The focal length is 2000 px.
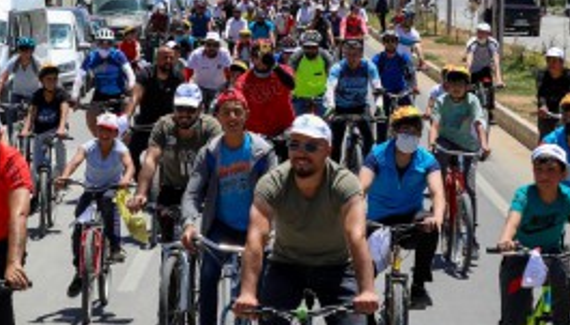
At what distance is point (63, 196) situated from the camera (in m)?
22.5

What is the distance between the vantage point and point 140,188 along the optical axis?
12.4 metres

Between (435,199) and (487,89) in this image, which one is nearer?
(435,199)

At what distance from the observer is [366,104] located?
20024 mm

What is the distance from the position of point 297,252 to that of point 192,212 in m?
2.31

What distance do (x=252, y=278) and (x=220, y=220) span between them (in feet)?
9.74

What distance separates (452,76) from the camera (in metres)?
15.5

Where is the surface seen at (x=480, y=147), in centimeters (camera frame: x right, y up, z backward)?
(157, 12, -1604)

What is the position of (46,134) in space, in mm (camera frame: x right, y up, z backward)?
(-2241, 262, -18736)

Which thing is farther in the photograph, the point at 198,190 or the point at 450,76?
the point at 450,76

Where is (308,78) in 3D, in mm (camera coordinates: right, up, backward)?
(260, 923, -21998)

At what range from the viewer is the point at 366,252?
8314mm

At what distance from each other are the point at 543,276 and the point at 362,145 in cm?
1134

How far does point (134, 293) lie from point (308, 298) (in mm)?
6889

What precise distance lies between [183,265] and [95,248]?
6.74 ft

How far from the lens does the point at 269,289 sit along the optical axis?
8.64 meters

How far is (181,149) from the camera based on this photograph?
1290 centimetres

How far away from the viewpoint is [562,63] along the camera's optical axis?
59.3 feet

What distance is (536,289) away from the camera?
1040 cm

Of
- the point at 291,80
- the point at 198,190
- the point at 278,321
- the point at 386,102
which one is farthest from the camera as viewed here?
the point at 386,102

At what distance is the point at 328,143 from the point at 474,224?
8372mm

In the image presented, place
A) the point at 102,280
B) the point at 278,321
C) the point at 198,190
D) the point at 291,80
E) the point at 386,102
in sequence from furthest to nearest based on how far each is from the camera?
the point at 386,102
the point at 291,80
the point at 102,280
the point at 198,190
the point at 278,321

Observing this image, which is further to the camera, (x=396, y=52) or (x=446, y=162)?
(x=396, y=52)
